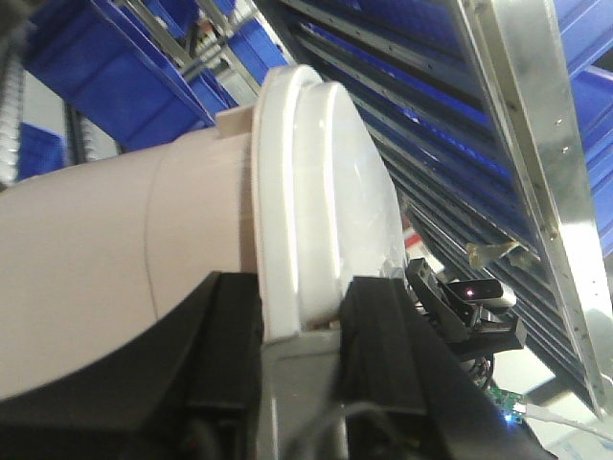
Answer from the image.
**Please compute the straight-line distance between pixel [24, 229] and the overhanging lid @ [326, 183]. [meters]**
Roughly 0.113 m in a straight line.

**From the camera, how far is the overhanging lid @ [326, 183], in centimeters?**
Roughly 12.5 cm.

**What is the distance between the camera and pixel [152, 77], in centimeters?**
Around 86.4 cm.

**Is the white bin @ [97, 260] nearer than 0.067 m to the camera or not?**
no

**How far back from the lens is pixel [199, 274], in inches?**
Depth: 5.5 in.

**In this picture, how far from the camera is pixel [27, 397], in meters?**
0.063 m or so.

